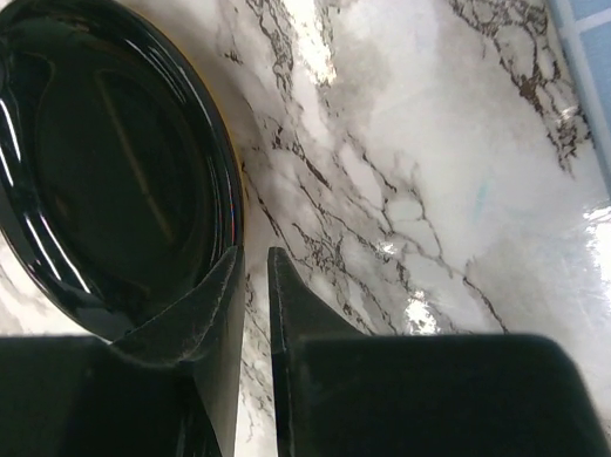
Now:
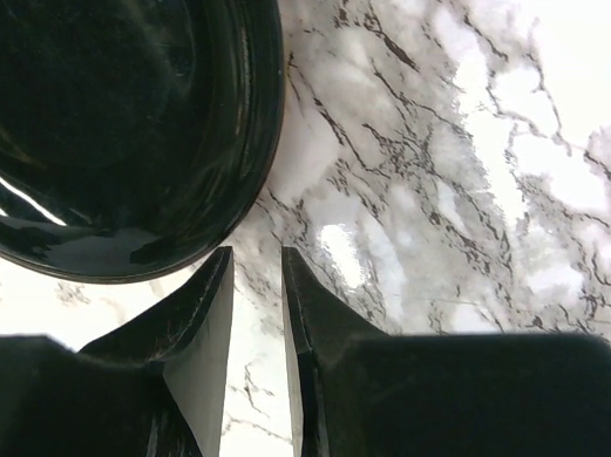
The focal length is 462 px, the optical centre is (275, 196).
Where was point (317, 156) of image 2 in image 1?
[260, 241]
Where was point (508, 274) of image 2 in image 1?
hidden
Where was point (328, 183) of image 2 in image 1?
hidden
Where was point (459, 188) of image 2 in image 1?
[365, 287]
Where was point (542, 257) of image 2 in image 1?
hidden
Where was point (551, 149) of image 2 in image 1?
[436, 269]
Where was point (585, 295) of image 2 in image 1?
hidden
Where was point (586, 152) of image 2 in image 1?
[465, 277]
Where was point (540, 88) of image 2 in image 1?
[422, 217]
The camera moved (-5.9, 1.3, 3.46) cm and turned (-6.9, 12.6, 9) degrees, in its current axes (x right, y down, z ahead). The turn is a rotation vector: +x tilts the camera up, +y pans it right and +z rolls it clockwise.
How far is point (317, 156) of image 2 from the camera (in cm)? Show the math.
In image 1: (260, 241)
Lens distortion: small
With the camera's turn undone = (260, 241) rotated by (6.9, -12.6, -9) degrees = (160, 196)
Parallax in x = 160 - 317 = -157 px
Pixels from centre = 160 - 275 = -115 px
Depth = (focal length · move right - pixels from centre · move ahead) / parallax = (462 · (-5.9) - (-115) · 3.46) / (-157) = (-2725.8 - (-397.9)) / (-157) = -2327.9 / (-157) = 14.8 cm
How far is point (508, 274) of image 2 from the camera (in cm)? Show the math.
In image 1: hidden, so can't triangulate
Depth by eye ≈ 15.3 cm
